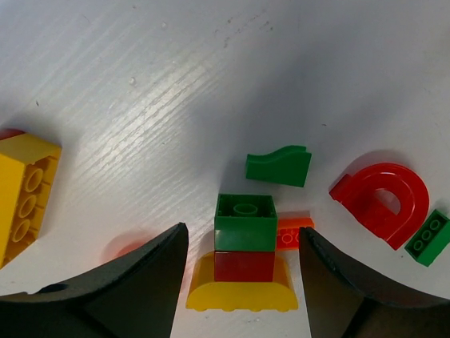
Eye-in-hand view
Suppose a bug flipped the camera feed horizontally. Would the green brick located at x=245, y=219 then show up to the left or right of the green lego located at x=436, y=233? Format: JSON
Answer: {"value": "right"}
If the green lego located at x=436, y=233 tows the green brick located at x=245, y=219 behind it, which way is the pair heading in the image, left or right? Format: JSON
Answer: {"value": "right"}
